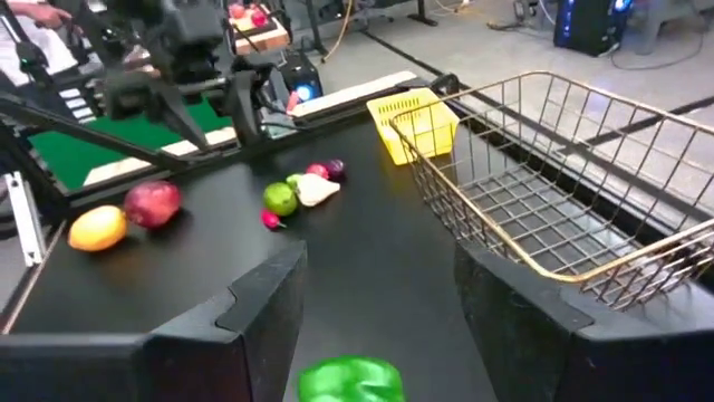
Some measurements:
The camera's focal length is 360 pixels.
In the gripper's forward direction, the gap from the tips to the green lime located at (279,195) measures 37.5 cm.
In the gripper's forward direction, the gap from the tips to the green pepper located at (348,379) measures 9.3 cm.
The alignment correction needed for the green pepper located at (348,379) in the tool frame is 1.6 cm left and 14.6 cm down.
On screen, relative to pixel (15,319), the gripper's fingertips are higher.
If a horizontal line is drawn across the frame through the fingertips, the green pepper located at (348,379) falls below it.
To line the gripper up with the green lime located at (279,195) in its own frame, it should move 11.6 cm left and 11.6 cm down.
